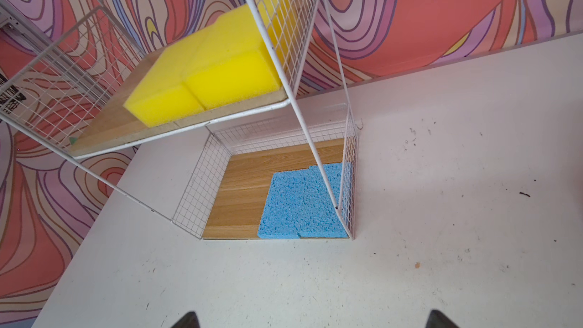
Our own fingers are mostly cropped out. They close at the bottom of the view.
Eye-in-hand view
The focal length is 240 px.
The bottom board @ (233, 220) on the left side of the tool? yep
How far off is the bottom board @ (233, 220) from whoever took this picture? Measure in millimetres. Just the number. 456
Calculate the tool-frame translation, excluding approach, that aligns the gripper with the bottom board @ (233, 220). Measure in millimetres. left 138; down 169
